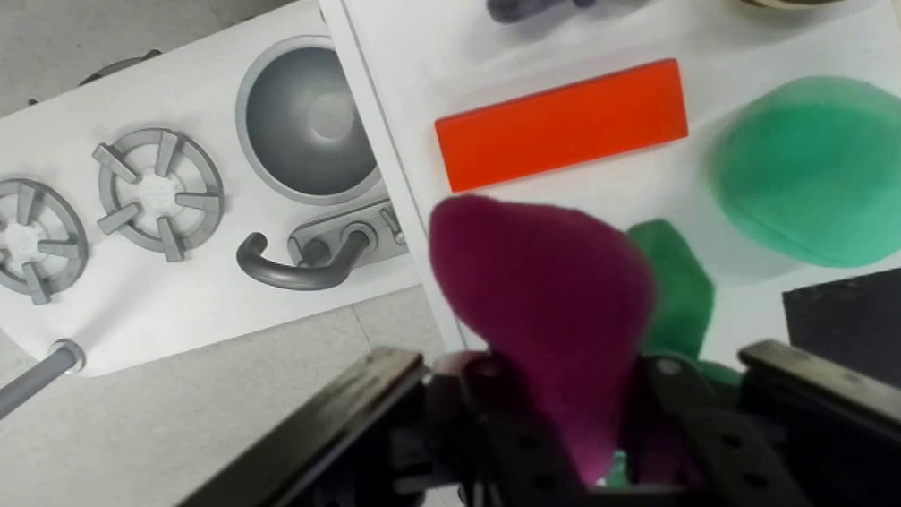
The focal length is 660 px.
The object referred to as the orange-red block @ 562,125 is roughly 9.1 centimeters long.
The estimated distance from the green plush ball @ 830,172 to the magenta beetroot plushy @ 539,276 is 11.6 centimeters.
Checking the magenta beetroot plushy @ 539,276 against the orange-red block @ 562,125, the farther from the camera turns out to be the orange-red block.
The green plush ball @ 830,172 appears at a camera distance of 20.3 centimeters.
The span of the orange-red block @ 562,125 from edge to edge is 2.9 centimeters.
